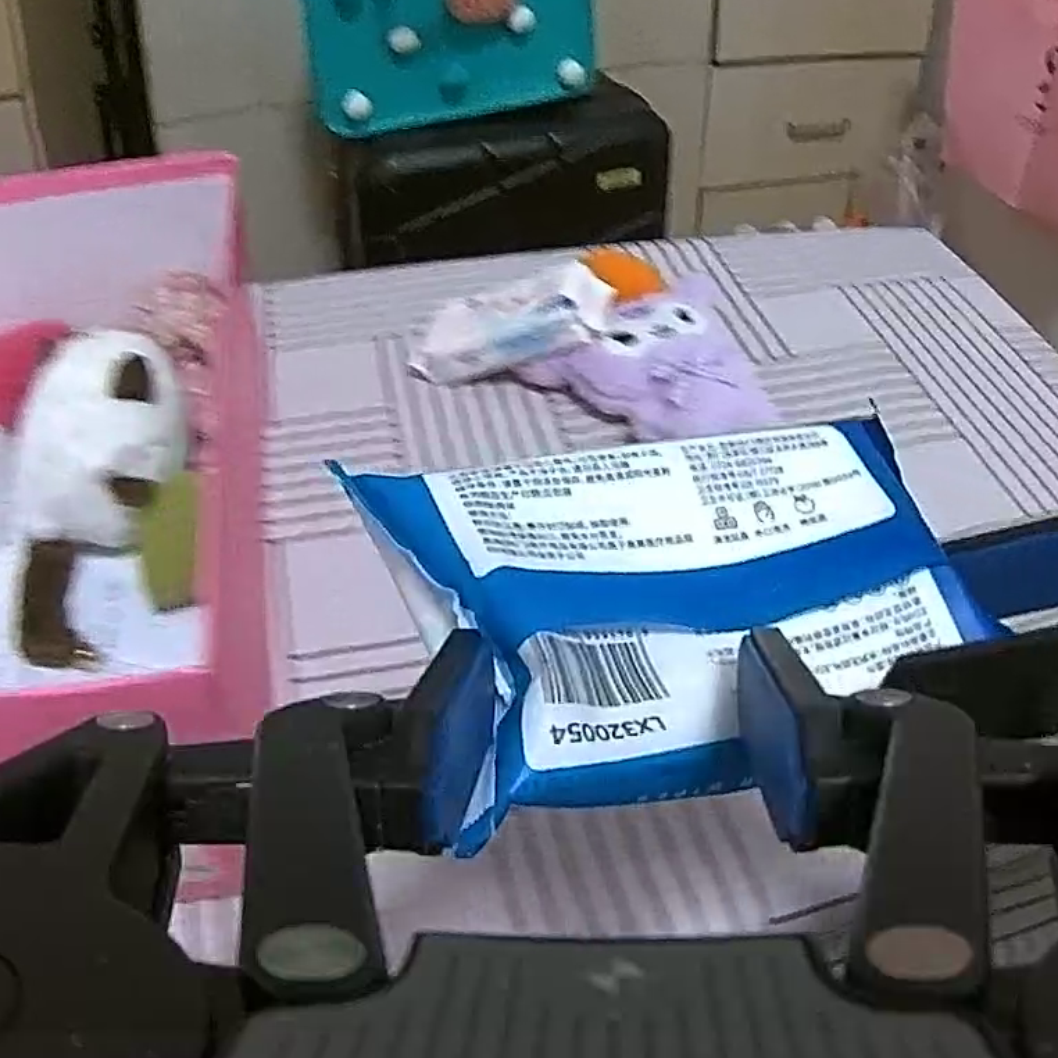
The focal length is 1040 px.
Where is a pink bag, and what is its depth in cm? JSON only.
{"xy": [1048, 84], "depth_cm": 106.3}
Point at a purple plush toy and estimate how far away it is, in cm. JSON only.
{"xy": [662, 365], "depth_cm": 44.5}
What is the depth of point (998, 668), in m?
0.134
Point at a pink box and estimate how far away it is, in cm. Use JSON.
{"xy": [38, 253], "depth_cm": 41.6}
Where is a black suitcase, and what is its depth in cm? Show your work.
Position in the image: (578, 171)
Edge pixels: (337, 186), (669, 153)
Span in pixels = sqrt((669 - 337)^2 + (186 - 153)^2) = 334 px
Physical span: about 35.3 cm
Depth = focal length * physical span / span in pixels = 1040 * 35.3 / 334 = 109.9 cm
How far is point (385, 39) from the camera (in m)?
0.956
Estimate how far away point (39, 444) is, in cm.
34.0
